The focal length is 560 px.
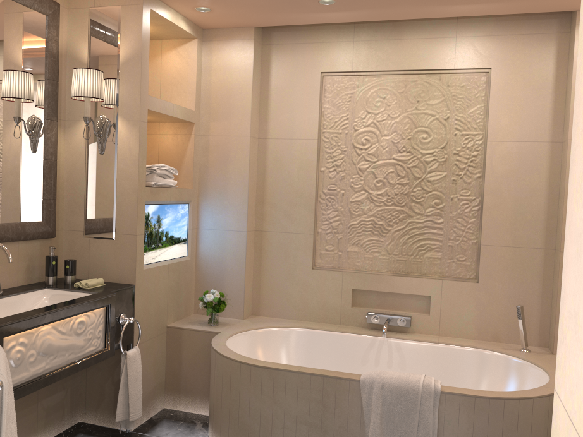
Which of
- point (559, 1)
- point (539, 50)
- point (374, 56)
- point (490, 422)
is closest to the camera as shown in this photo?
point (490, 422)

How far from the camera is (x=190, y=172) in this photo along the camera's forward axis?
3.79 m

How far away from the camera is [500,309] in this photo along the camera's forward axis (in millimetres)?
3478

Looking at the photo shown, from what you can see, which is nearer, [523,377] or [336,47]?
[523,377]

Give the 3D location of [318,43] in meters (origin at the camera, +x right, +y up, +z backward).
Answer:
(0.18, 1.16, -3.75)

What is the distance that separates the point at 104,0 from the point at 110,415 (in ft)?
7.82

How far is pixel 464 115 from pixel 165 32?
198cm

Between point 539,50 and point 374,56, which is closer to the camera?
point 539,50

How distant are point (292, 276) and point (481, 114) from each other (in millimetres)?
1608

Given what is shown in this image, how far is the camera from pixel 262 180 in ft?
12.7

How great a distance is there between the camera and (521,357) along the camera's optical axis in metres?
3.18

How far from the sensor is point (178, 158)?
150 inches

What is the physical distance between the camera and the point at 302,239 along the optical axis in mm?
3821

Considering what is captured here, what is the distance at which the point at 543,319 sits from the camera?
341 centimetres

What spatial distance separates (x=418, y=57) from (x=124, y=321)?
2393 mm

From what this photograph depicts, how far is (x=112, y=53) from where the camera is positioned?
10.3ft

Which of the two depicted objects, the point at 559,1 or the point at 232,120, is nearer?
the point at 559,1

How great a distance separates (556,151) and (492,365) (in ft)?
4.35

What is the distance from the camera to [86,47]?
3200mm

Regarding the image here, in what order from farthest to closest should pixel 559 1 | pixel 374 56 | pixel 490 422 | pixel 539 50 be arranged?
pixel 374 56 → pixel 539 50 → pixel 559 1 → pixel 490 422

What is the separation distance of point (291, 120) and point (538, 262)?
1.80m

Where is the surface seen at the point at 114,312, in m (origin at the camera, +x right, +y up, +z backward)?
(-0.92, -0.49, -2.88)

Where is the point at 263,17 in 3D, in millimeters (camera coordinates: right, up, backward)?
(-176, 1256, -3518)
